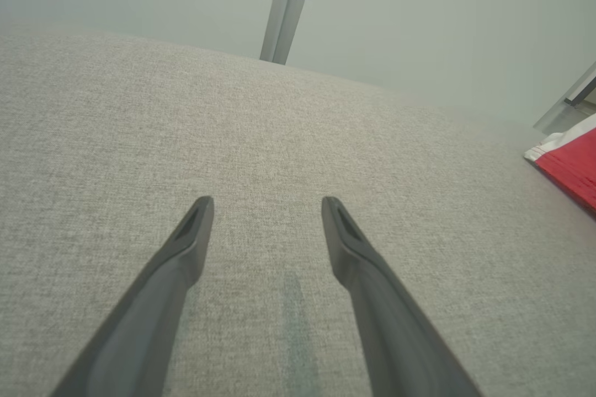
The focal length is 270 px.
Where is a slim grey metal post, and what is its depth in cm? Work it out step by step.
Pixel: (281, 30)
Edge pixels: (266, 26), (294, 32)
Span in the image = √((294 − 266)² + (32 − 26)²) = 29 px
Actual span ≈ 6.8 cm
Distance = focal length × actual span / span in the image = 270 × 6.8 / 29 = 63.3 cm
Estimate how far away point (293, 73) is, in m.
0.324
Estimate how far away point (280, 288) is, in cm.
12.6
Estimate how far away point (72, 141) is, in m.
0.156
